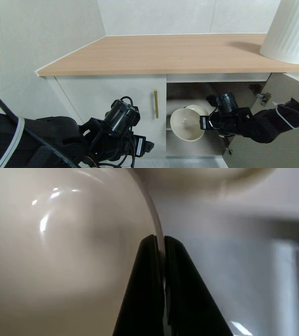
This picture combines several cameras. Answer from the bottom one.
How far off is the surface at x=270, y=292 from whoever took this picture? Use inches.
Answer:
It's roughly 22.6 in from the lens.
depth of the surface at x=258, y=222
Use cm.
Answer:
That's 42.1 cm.
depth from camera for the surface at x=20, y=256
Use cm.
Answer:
It's roughly 17.4 cm from the lens.
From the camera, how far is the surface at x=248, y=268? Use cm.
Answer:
The depth is 58.5 cm.
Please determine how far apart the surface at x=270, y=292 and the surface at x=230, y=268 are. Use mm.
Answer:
roughly 115 mm
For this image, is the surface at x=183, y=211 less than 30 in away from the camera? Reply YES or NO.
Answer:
YES
